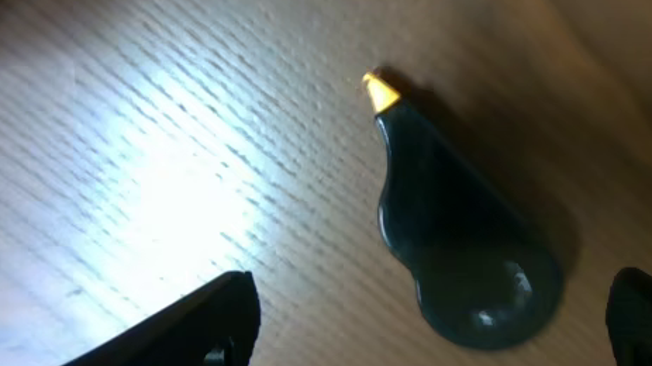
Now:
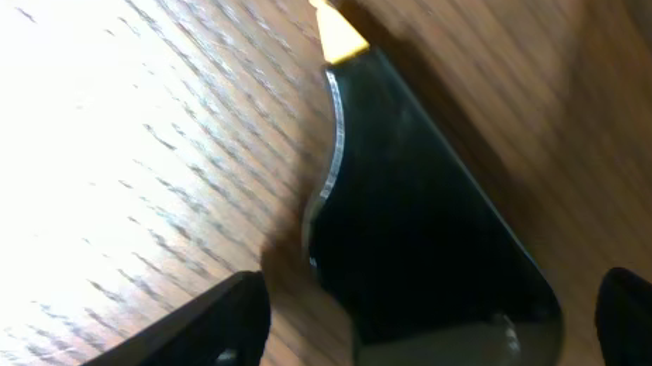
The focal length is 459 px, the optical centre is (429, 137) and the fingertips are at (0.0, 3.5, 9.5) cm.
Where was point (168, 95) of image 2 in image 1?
[290, 142]
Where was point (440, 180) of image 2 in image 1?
[457, 181]
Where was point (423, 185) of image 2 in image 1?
[445, 185]
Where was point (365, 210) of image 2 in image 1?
[409, 204]
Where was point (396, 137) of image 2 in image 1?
[424, 155]
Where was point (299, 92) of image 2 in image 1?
[365, 131]
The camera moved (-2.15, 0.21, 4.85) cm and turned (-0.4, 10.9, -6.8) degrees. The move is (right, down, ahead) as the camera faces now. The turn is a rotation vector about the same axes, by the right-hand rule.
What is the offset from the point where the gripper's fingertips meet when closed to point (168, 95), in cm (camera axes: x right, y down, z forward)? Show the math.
Match in image 1: (290, 142)
Lens distortion: small
Without the rotation = (290, 142) rotated by (0.4, -10.9, 6.8) degrees = (188, 116)
Disparity in y = 116 − 95 = 21 px
Pixels from centre = 116 − 137 = -21 px
Depth = (focal length × move down − pixels from centre × move ahead) ÷ disparity = (459 × 0.21 − (-21) × 4.85) ÷ 21 = (96.39 − (-101.85)) ÷ 21 = 198.24 ÷ 21 = 9.4 cm
Right of the camera = (x − centre x) × depth ÷ focal length = (168 − 429) × 9.4 ÷ 459 = -5.3 cm
Down from the camera = (y − centre y) × depth ÷ focal length = (95 − 137) × 9.4 ÷ 459 = -0.9 cm
From the fingertips = (right, down, depth) − fingertips = (-5.3, -0.9, 9.4) − (0.0, 3.5, 9.5) = (-5.3, -4.4, -0.1) cm
Would closing now pinch that exact spot? no
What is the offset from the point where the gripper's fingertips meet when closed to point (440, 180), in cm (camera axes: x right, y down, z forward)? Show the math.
Match in image 1: (457, 181)
Lens distortion: small
Without the rotation = (457, 181) rotated by (0.4, -10.9, 6.8) degrees = (364, 176)
Disparity in x = 364 − 440 = -76 px
Pixels from centre = 364 − 429 = -65 px
Depth = (focal length × move right − pixels from centre × move ahead) ÷ disparity = (459 × (-2.15) − (-65) × 4.85) ÷ (-76) = (-986.85 − (-315.25)) ÷ (-76) = -671.6 ÷ (-76) = 8.8 cm
Right of the camera = (x − centre x) × depth ÷ focal length = (440 − 429) × 8.8 ÷ 459 = 0.2 cm
Down from the camera = (y − centre y) × depth ÷ focal length = (180 − 137) × 8.8 ÷ 459 = 0.8 cm
From the fingertips = (right, down, depth) − fingertips = (0.2, 0.8, 8.8) − (0.0, 3.5, 9.5) = (0.2, -2.7, -0.7) cm
Would closing now pinch that exact spot? no
